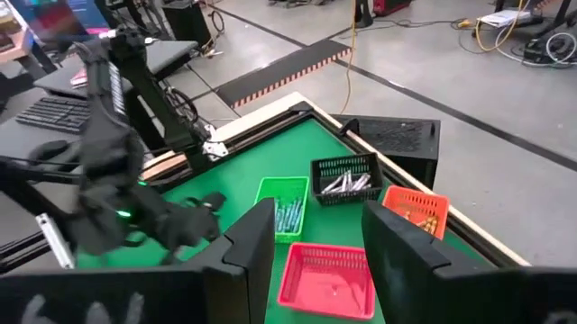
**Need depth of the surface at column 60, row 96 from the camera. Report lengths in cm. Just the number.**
109.9

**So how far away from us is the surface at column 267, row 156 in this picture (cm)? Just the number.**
81.7

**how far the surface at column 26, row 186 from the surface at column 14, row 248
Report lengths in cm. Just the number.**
20.8

